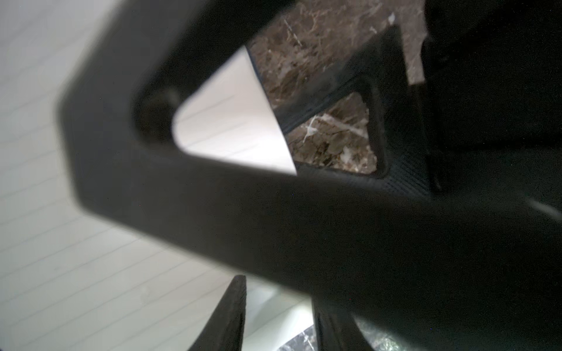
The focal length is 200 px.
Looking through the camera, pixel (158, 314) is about 0.10 meters away.
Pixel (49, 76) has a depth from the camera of 0.09 meters.
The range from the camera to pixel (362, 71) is 0.07 meters.
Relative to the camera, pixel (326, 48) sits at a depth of 0.12 meters.
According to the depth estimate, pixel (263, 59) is 0.11 meters from the camera.
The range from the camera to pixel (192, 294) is 0.10 meters.
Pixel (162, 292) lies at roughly 0.10 meters from the camera.
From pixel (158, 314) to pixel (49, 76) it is 0.11 meters.
